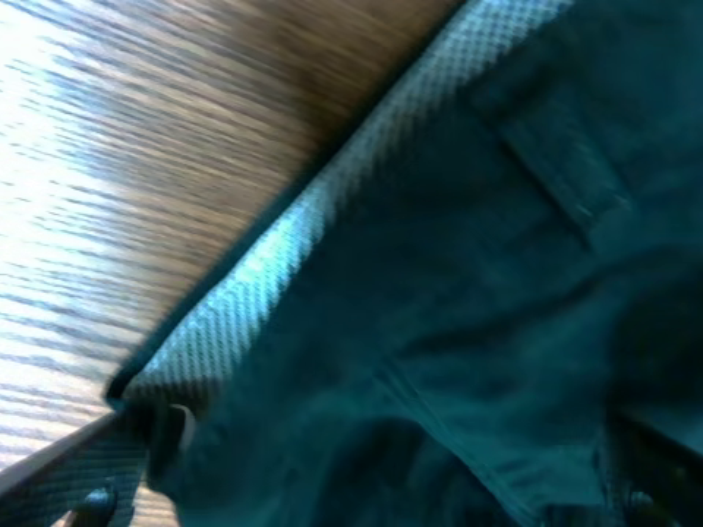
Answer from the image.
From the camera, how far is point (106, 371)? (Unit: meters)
Around 0.109 meters

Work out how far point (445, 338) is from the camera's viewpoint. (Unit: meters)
Around 0.111 meters

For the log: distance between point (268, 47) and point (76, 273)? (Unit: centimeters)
Around 5.6 centimeters

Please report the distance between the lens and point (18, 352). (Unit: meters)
Around 0.102 meters

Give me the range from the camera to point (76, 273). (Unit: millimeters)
Around 92 millimeters

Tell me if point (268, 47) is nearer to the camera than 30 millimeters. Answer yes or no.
No

